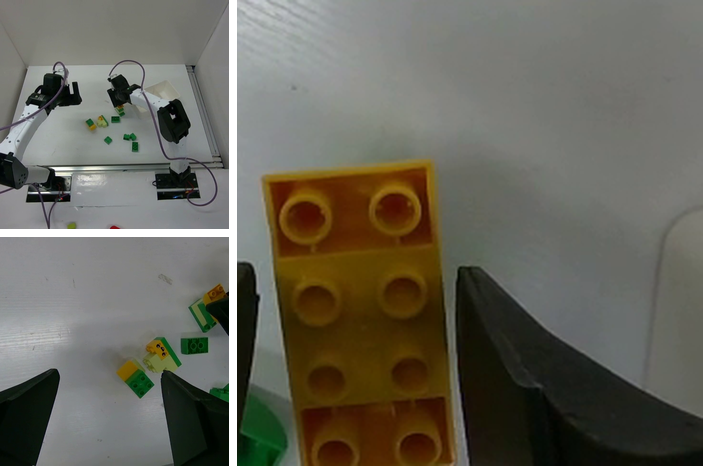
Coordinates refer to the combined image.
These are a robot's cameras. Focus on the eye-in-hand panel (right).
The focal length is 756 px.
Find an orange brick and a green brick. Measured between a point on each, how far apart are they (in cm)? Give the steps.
Orange brick: at (364, 320), depth ≈ 13.6 cm
Green brick: at (259, 459), depth ≈ 20.1 cm
Difference across the image ≈ 5.8 cm
Depth difference = 20.1 - 13.6 = 6.5 cm
Distance = sqrt(difference across the image^2 + depth difference^2) = sqrt(5.8^2 + 6.5^2) = 8.7 cm
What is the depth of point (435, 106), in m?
0.200
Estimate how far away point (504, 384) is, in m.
0.090
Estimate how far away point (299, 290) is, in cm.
13.2
